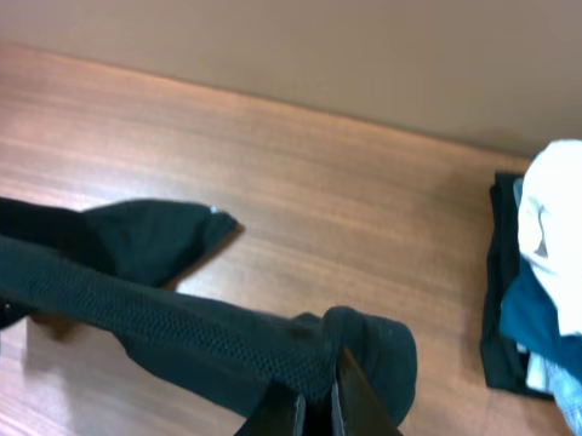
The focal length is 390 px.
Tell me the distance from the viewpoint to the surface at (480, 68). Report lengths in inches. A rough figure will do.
about 17 inches

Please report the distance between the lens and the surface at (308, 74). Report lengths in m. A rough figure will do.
about 0.55 metres

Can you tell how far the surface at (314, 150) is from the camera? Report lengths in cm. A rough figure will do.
about 58 centimetres

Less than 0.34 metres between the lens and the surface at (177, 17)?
no

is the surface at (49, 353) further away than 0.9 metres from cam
no

